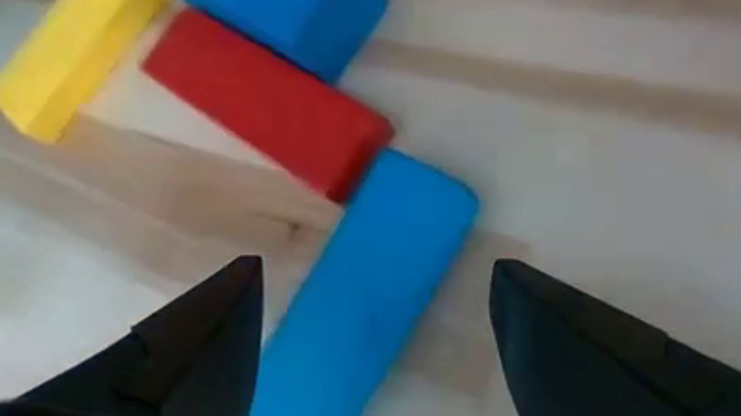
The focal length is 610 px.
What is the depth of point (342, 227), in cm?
14.0
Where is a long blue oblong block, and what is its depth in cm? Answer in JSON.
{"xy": [362, 306], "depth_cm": 13.3}
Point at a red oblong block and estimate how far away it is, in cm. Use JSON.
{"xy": [265, 104], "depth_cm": 15.8}
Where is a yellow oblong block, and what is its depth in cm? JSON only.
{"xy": [75, 29], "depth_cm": 19.4}
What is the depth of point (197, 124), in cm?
18.4
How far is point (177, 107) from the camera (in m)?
0.19
